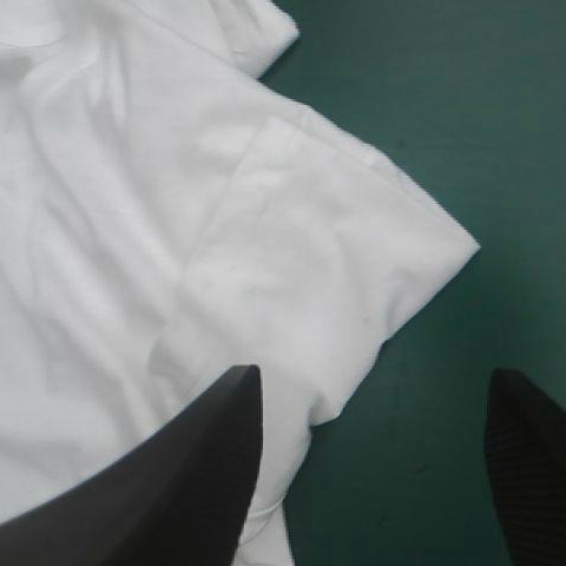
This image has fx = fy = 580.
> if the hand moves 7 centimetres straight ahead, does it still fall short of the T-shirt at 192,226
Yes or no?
Yes
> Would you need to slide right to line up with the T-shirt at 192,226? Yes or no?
No
